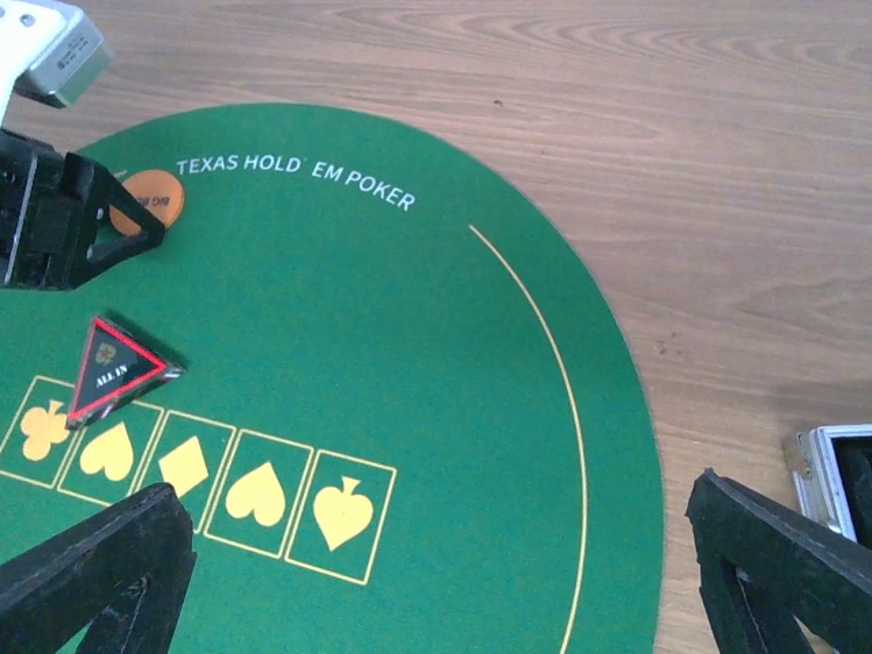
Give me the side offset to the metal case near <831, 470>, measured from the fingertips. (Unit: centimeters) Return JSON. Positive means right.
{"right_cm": 16.2}
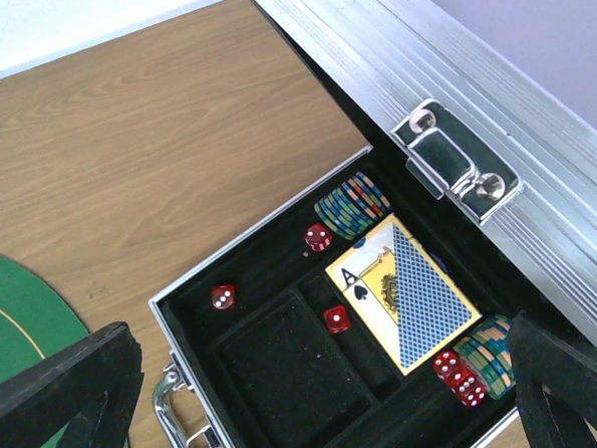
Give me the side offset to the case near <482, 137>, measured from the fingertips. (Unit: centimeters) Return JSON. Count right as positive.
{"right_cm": 3.6}
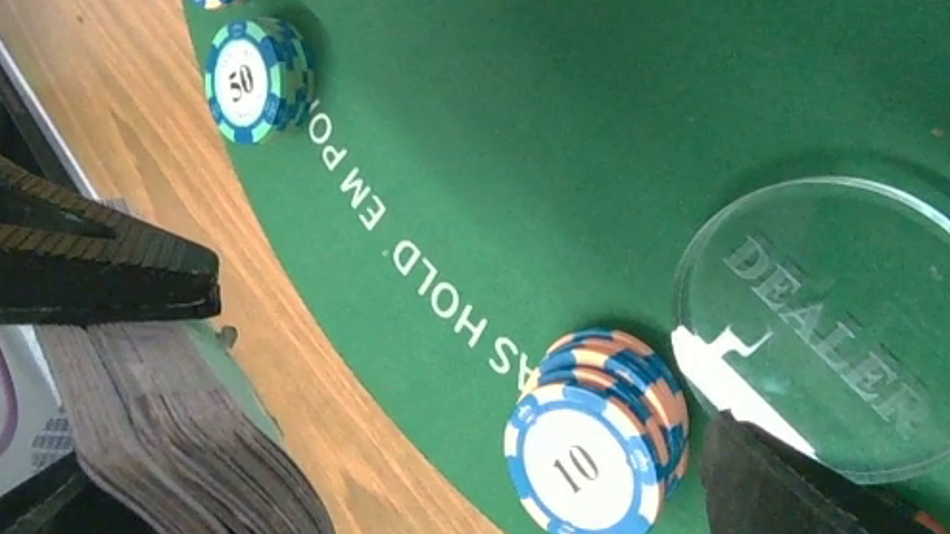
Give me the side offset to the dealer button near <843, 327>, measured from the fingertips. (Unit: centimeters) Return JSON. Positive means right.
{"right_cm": 8.1}
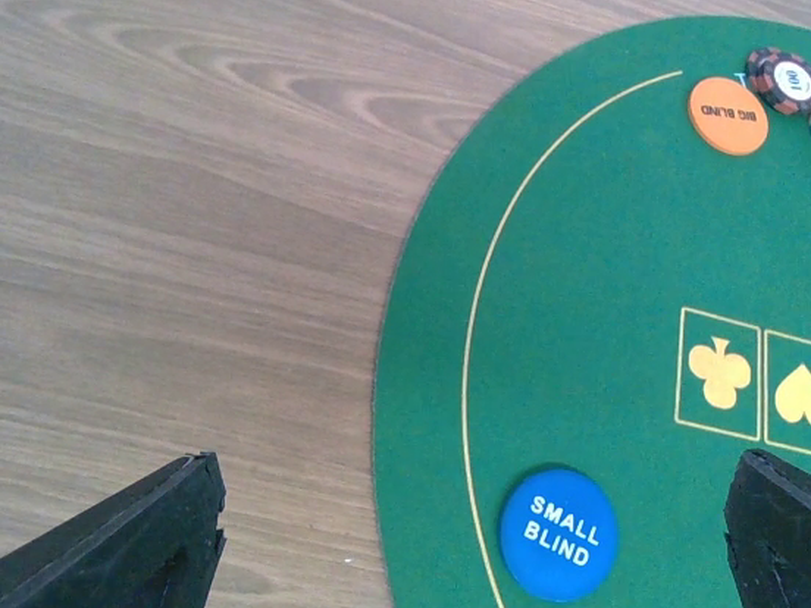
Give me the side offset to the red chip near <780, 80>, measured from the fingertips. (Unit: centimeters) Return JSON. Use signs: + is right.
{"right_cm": 17.9}
